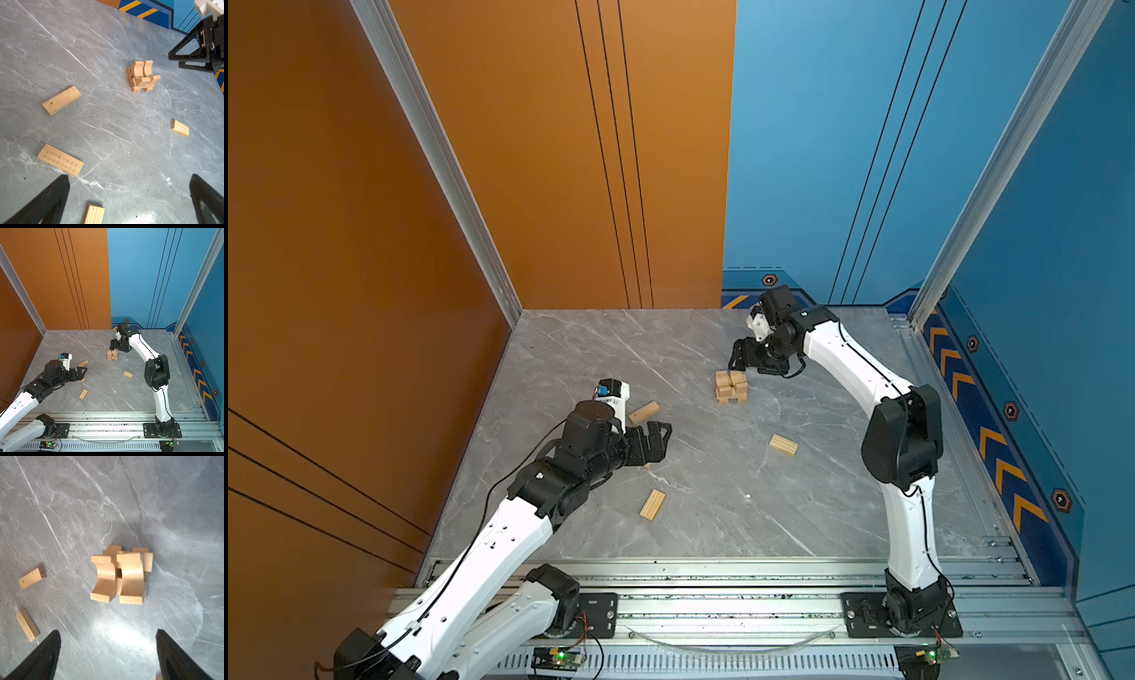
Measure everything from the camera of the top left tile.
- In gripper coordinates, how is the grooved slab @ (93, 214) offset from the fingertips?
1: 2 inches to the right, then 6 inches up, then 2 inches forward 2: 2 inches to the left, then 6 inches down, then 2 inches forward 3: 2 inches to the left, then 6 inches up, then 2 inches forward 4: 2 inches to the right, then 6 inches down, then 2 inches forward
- 2
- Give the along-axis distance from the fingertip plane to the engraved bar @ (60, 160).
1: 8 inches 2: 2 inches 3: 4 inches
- 3
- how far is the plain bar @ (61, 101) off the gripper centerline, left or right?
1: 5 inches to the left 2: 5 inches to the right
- 1
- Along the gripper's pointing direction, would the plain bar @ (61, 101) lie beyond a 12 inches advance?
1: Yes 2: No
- 2
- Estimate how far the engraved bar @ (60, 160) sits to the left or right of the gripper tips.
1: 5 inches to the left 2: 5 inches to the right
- 1
